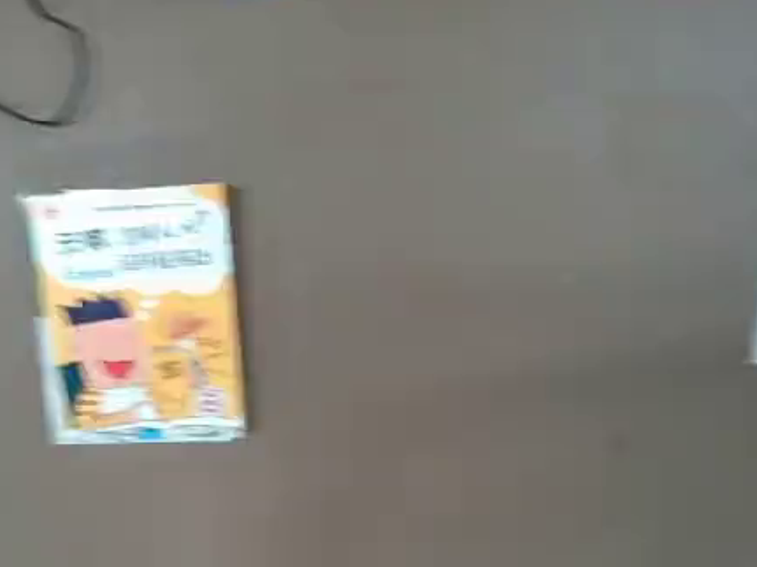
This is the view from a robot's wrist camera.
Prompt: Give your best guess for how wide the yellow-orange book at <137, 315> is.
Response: Just about 18.7 centimetres.

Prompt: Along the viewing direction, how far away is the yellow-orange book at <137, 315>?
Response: It's 62.7 centimetres away.

